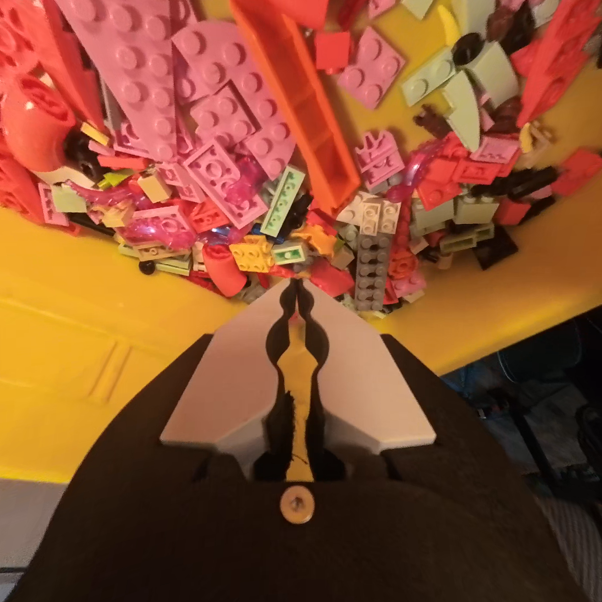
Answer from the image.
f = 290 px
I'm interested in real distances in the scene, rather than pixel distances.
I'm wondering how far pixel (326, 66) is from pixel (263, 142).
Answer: The direct distance between pixel (263, 142) and pixel (326, 66) works out to 30 mm.
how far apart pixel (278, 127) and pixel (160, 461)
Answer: Pixel (160, 461) lies at a distance from pixel (278, 127) of about 106 mm.
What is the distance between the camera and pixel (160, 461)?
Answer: The depth of pixel (160, 461) is 59 mm.
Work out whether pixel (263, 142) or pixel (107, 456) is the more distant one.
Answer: Between pixel (263, 142) and pixel (107, 456), the more distant from the lens is pixel (263, 142).
